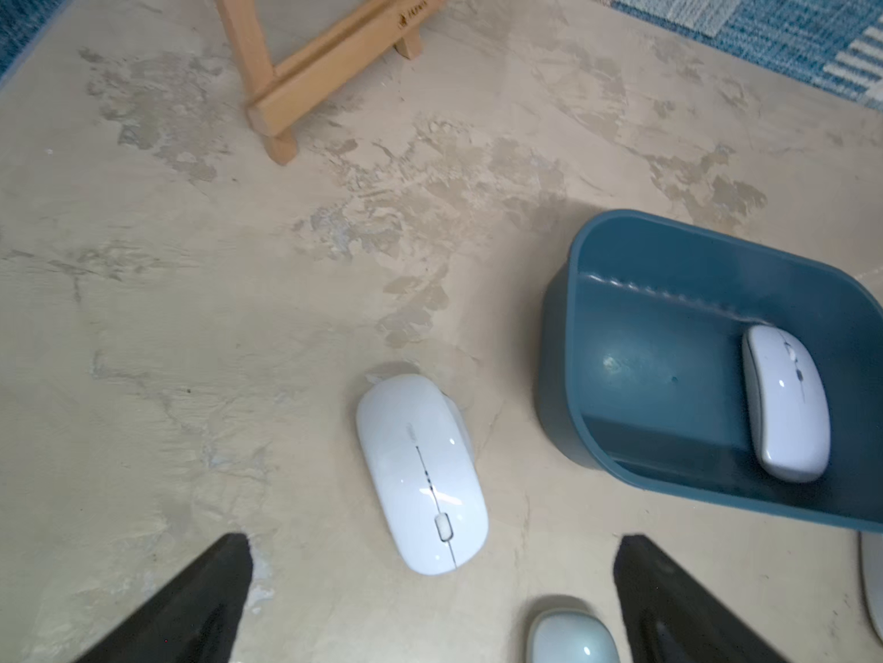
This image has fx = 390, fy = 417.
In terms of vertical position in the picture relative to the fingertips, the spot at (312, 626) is further down.
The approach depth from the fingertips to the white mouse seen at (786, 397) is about 6.5 inches.
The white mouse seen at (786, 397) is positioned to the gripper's right.
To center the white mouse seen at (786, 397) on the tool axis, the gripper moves 9.9 inches to the right and 2.9 inches down.
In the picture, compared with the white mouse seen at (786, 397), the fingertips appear lower.
